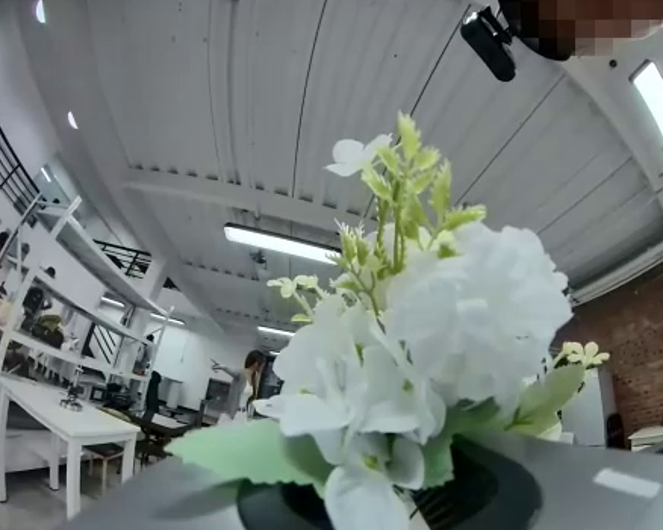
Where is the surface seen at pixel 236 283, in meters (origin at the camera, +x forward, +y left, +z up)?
(4.249, 1.757, -0.316)

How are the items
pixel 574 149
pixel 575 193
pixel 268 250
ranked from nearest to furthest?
pixel 574 149, pixel 575 193, pixel 268 250

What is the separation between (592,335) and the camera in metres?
1.742

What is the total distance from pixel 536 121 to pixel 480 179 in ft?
2.167

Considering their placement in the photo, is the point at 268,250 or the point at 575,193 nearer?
the point at 575,193

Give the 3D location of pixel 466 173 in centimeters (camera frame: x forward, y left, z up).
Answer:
(169.4, -110.3, 82.8)

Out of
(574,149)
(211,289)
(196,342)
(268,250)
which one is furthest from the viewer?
(196,342)

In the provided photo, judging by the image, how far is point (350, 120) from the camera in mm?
1613

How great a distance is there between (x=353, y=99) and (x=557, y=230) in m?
2.433

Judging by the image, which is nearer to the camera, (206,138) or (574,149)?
(574,149)

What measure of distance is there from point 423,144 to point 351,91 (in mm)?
654

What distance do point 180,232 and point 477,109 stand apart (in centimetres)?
375.2

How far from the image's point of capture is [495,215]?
1.931 m

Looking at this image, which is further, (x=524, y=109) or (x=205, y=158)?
(x=205, y=158)

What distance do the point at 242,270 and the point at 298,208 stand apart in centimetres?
202.6

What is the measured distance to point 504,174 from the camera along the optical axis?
5.160 ft

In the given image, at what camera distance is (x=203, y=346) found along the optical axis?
17.358 feet

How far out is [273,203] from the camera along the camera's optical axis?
7.492ft

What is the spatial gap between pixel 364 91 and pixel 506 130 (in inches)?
42.02

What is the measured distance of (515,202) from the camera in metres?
1.730

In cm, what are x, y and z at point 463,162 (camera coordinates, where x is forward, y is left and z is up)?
(163.2, -103.5, 88.7)

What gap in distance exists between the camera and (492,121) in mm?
1295

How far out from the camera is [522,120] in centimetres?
118.4
